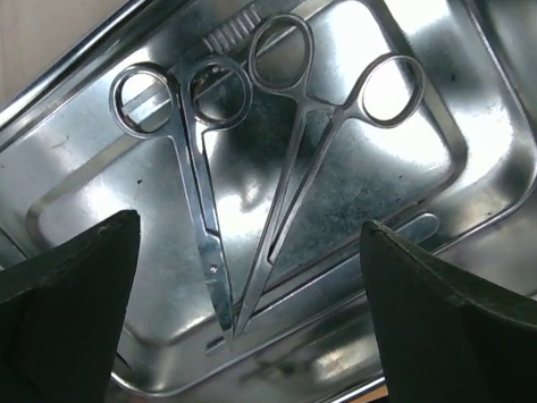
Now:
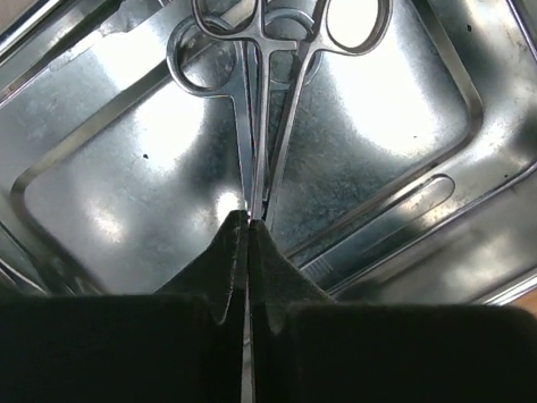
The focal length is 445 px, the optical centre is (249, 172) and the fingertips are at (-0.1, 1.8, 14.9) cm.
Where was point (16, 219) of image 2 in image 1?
[30, 241]
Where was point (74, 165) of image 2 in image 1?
[84, 194]
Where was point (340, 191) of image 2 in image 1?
[329, 224]
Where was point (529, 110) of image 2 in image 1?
[511, 153]
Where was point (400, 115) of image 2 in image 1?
[387, 155]
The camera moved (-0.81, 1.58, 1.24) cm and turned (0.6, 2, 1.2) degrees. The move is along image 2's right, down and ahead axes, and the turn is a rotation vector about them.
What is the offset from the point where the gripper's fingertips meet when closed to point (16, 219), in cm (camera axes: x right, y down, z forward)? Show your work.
In image 1: (30, 241)
Lens distortion: small
With the camera's turn undone = (30, 241) rotated by (-0.6, -2, -1.2) degrees = (12, 252)
Parallax in y = 252 − 219 = 33 px
Pixels from centre = 252 − 172 = 80 px
Depth = (focal length × move down − pixels from centre × move ahead) ÷ parallax = (445 × 1.58 − 80 × 1.24) ÷ 33 = (703.1 − 99.2) ÷ 33 = 603.9 ÷ 33 = 18.3 cm
Right of the camera = (x − centre x) × depth ÷ focal length = (16 − 249) × 18.3 ÷ 445 = -9.6 cm
Down from the camera = (y − centre y) × depth ÷ focal length = (219 − 172) × 18.3 ÷ 445 = 1.9 cm
Offset = (right, down, depth) − fingertips = (-9.6, 1.9, 18.3) − (-0.1, 1.8, 14.9) = (-9.5, 0.1, 3.4) cm
Between the fingers? no
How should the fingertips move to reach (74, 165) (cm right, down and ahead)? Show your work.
In image 1: (84, 194)
Lens distortion: small
With the camera's turn undone = (84, 194) rotated by (-0.6, -2, -1.2) degrees = (67, 203)
Parallax in y = 203 − 165 = 38 px
Pixels from centre = 203 − 172 = 31 px
Depth = (focal length × move down − pixels from centre × move ahead) ÷ parallax = (445 × 1.58 − 31 × 1.24) ÷ 38 = (703.1 − 38.44) ÷ 38 = 664.66 ÷ 38 = 17.5 cm
Right of the camera = (x − centre x) × depth ÷ focal length = (74 − 249) × 17.5 ÷ 445 = -6.9 cm
Down from the camera = (y − centre y) × depth ÷ focal length = (165 − 172) × 17.5 ÷ 445 = -0.3 cm
Offset = (right, down, depth) − fingertips = (-6.9, -0.3, 17.5) − (-0.1, 1.8, 14.9) = (-6.8, -2.1, 2.6) cm
Between the fingers? no
